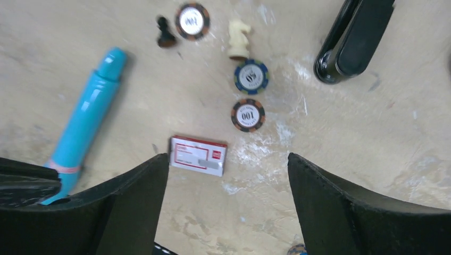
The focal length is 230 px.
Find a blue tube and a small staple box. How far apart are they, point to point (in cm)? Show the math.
Blue tube: pixel (65, 161), depth ~ 29.2 cm
Small staple box: pixel (198, 155), depth ~ 28.6 cm
Gap in the image plane ~ 17.1 cm
Depth gap = 29.2 - 28.6 = 0.6 cm
Distance = sqrt(gap in the image plane**2 + depth gap**2) = sqrt(17.1**2 + 0.6**2) = 17.1 cm
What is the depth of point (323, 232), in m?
0.096
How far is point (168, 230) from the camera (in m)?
0.337
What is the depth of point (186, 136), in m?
0.295
